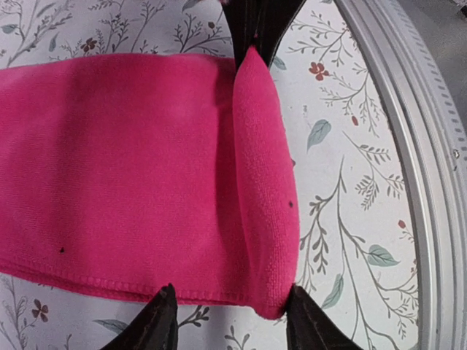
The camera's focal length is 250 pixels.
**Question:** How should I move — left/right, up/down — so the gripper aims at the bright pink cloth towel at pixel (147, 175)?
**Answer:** 4.4 centimeters left, 3.2 centimeters up

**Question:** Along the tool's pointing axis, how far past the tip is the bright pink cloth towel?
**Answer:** approx. 4.9 centimeters

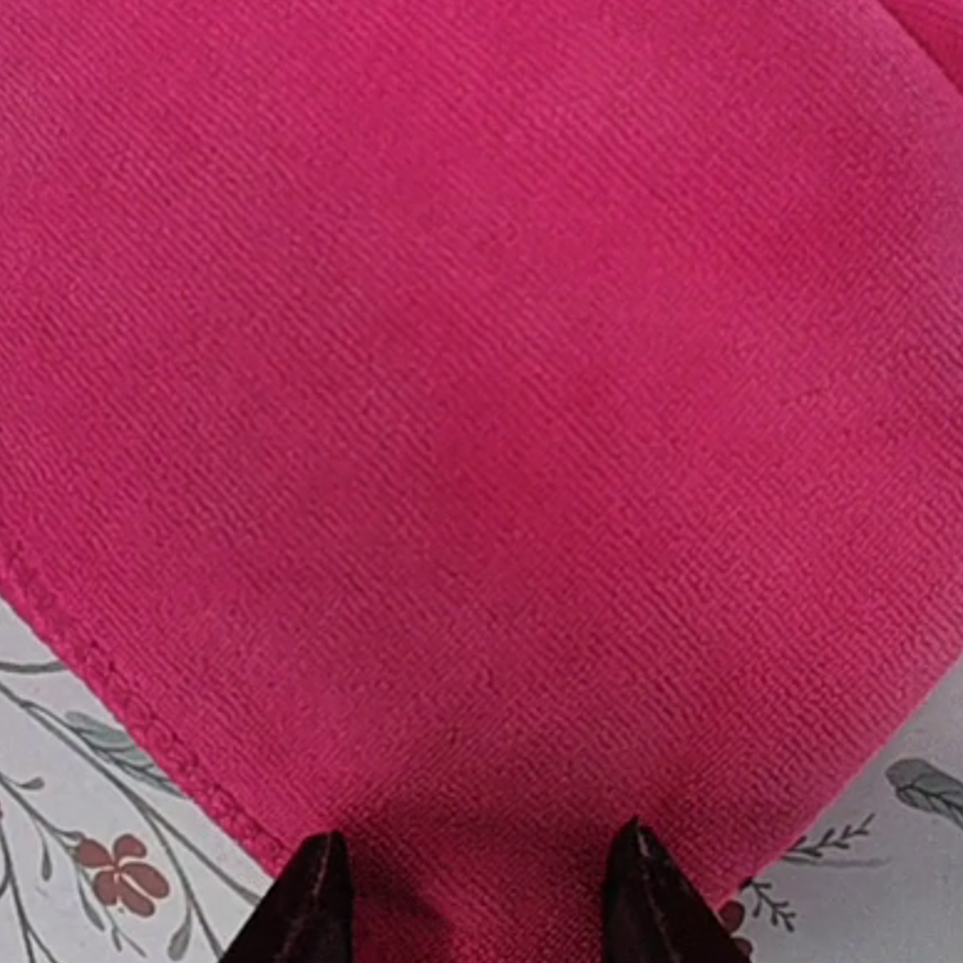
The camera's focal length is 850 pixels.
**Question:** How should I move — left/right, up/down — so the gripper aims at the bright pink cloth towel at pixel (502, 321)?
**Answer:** 0.3 centimeters right, 5.7 centimeters up

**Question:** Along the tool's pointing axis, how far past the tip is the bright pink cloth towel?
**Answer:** approx. 3.3 centimeters

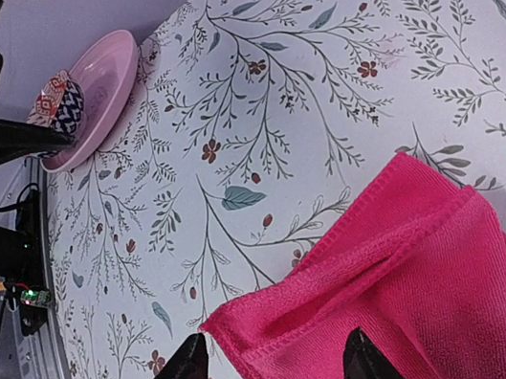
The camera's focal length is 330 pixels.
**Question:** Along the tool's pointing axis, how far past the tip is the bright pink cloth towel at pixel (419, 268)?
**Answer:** approx. 3.6 centimeters

